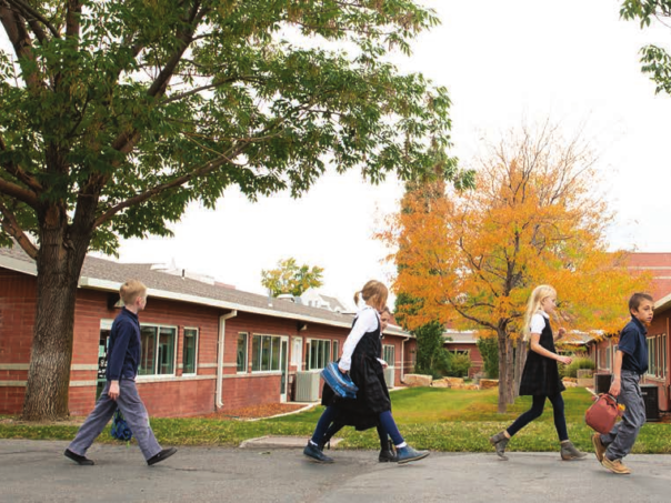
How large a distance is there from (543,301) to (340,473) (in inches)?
92.0

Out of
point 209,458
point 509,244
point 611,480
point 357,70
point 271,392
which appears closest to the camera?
point 611,480

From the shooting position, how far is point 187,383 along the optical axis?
67.6ft

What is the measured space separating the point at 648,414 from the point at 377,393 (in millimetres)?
14919

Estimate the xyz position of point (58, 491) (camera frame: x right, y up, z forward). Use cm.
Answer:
(-205, -179, 646)

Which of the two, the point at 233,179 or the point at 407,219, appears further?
the point at 407,219

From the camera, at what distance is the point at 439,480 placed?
662cm

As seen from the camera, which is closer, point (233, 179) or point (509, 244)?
point (233, 179)

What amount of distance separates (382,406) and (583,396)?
2656 centimetres

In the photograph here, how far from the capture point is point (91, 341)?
16.7 meters

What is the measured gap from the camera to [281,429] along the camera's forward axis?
1084 cm

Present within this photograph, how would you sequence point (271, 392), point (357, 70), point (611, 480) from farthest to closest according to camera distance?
point (271, 392) → point (357, 70) → point (611, 480)

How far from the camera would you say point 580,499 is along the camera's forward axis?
5770mm

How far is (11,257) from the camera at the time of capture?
52.6 ft

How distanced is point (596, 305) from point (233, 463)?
46.6 ft

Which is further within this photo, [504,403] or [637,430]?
[504,403]

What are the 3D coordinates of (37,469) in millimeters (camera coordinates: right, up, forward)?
(-2585, -1902, 7591)

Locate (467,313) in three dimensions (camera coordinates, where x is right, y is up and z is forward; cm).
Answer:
(349, -165, 2180)

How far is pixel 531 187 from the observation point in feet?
71.2

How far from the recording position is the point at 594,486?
622 centimetres

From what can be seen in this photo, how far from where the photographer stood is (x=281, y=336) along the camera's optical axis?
1108 inches

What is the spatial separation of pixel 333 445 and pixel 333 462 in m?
1.12

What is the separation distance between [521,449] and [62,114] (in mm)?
7083
